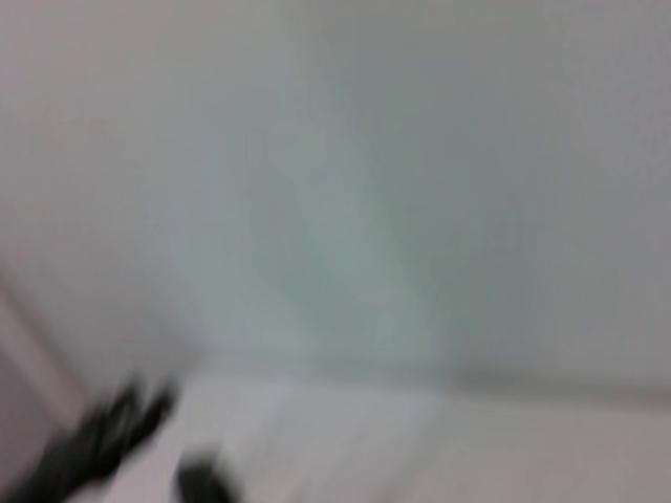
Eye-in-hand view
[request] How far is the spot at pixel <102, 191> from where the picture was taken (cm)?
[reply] About 57.1 cm
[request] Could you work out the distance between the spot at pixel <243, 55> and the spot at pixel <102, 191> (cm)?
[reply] About 23.6 cm
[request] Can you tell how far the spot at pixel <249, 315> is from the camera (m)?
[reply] About 0.567 m
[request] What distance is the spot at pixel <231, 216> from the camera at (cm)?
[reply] About 50.4 cm
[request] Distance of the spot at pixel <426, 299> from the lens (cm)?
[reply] About 44.0 cm
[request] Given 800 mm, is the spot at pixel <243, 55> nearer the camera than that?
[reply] Yes
